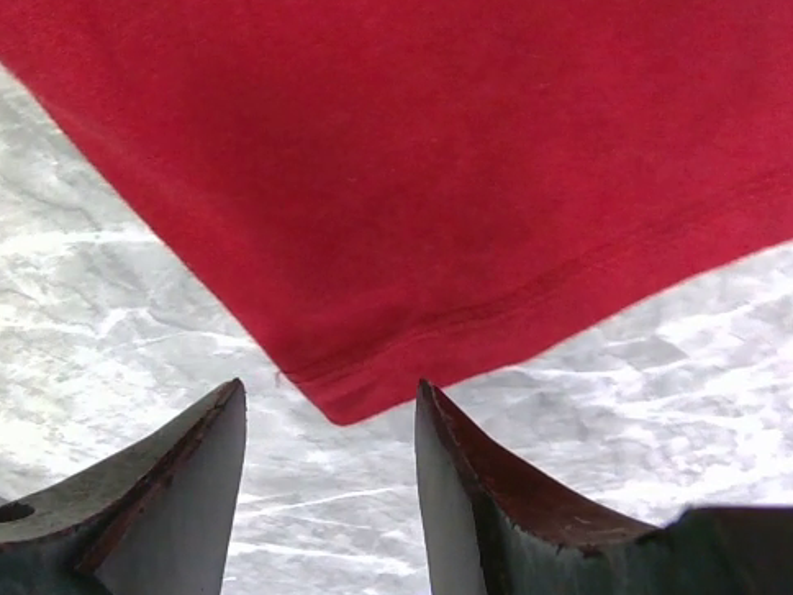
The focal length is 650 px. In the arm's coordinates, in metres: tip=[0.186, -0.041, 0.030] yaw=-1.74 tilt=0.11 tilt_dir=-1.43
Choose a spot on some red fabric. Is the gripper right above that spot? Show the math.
Red fabric: pixel (426, 146)
Spot straight below the gripper: (320, 323)
Gap right in the picture ≈ 0.023 m
Gap up in the picture ≈ 0.051 m
Picture right, in the arm's axes = (cos(yaw), sin(yaw)) = (cos(-1.74), sin(-1.74)) = (-0.168, -0.986)
Picture up, in the arm's axes = (-sin(yaw), cos(yaw)) = (0.986, -0.168)
Move = gap right · picture right + gap up · picture up = 0.023 · (-0.168, -0.986) + 0.051 · (0.986, -0.168) = (0.046, -0.031) m
Goal = tip + move = (0.186, -0.041) + (0.046, -0.031) = (0.232, -0.072) m
Length of the move = √(0.046² + (-0.031)²) = 0.055 m
Lined up (within 0.02 m)? 0.055 ≥ 0.02, so no
